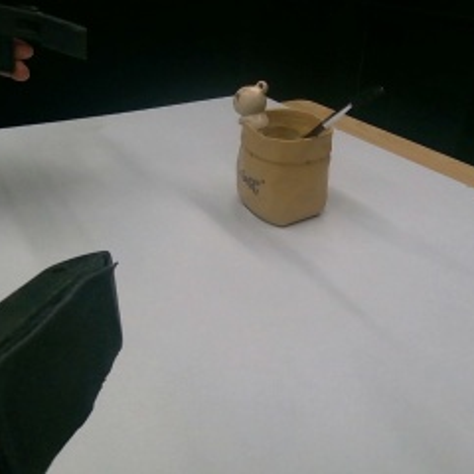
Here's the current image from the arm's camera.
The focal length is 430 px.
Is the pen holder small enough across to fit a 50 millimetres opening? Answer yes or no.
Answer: no
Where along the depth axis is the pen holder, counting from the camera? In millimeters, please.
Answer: 327 millimetres
